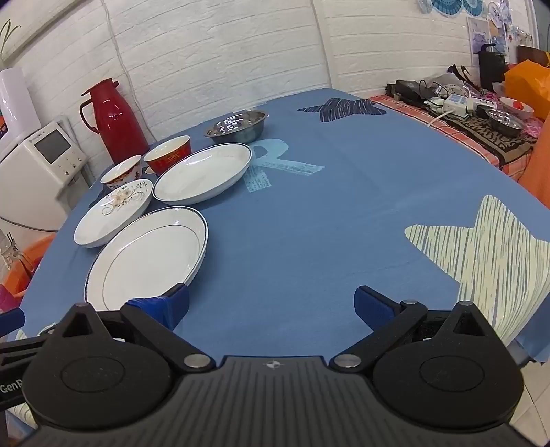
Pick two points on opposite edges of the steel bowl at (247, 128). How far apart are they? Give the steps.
Physical size ~ 11.0 cm
Edges: (212, 140), (264, 119)
Size in the image = sqrt((264 - 212)**2 + (140 - 119)**2) = 56 px
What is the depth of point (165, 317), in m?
0.098
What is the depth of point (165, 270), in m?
0.267
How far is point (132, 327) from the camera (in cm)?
7.0
